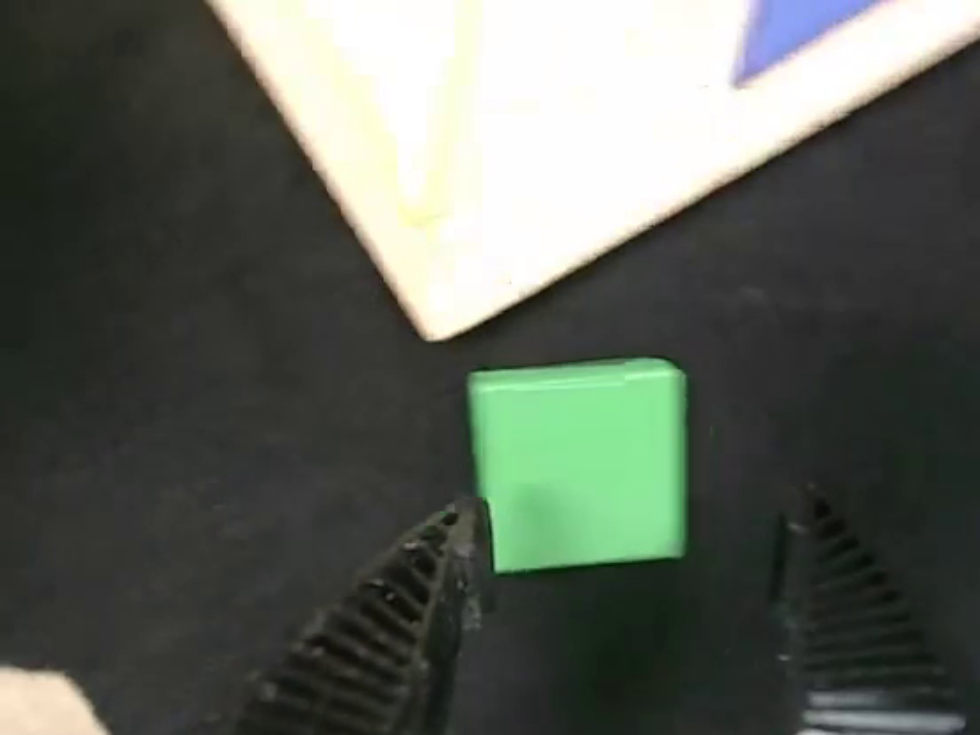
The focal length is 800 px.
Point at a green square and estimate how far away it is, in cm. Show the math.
Location: (577, 442)
Edges: (478, 473), (684, 456)
Apparent size = sqrt((684 - 478)^2 + (473 - 456)^2) = 207 px
Physical size: about 3.7 cm
Distance from the camera = focal length * physical size / apparent size = 800 * 3.7 / 207 = 14.3 cm
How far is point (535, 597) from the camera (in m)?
0.155
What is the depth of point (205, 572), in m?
0.143
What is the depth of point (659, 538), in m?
0.147
